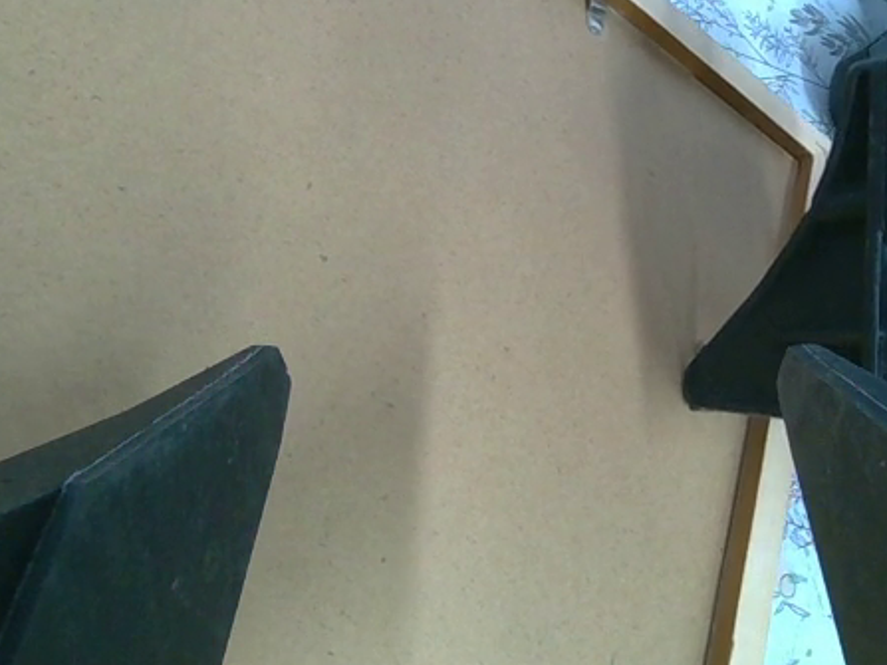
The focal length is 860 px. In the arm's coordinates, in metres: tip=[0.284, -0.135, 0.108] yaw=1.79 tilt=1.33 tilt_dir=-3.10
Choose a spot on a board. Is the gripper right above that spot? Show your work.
Board: at (102, 60)
Spot straight below the gripper: (328, 438)
Offset right in the image ≈ -0.071 m
Offset up in the image ≈ 0.089 m
Image right, in the arm's axes = (cos(yaw), sin(yaw)) = (cos(1.79), sin(1.79)) = (-0.217, 0.976)
Image up, in the arm's axes = (-sin(yaw), cos(yaw)) = (-0.976, -0.217)
Move = offset right * image right + offset up * image up = -0.071 * (-0.217, 0.976) + 0.089 * (-0.976, -0.217) = (-0.071, -0.089) m
Target = tip + move = (0.284, -0.135) + (-0.071, -0.089) = (0.213, -0.224) m
Distance to move = sqrt((-0.071)^2 + (-0.089)^2) = 0.114 m
Lined up (within 0.02 m)? 0.114 >= 0.02, so no
